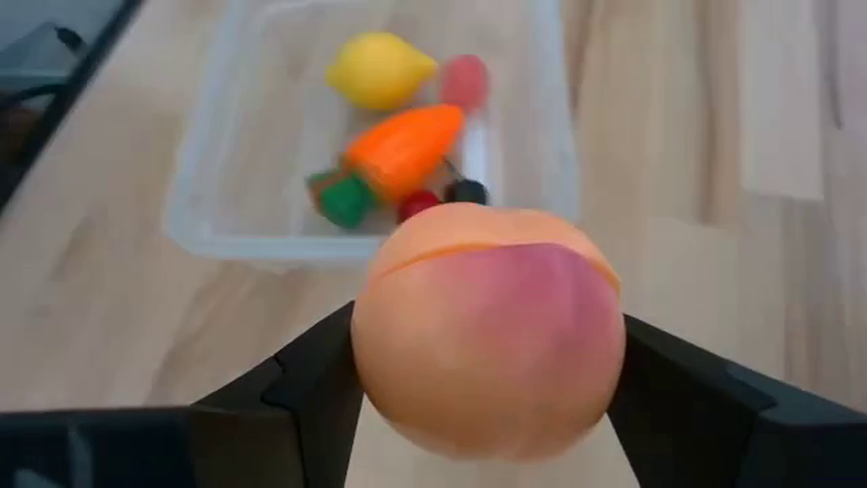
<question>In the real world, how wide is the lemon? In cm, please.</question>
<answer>4.7 cm</answer>
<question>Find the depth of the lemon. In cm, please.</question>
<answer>24.1 cm</answer>
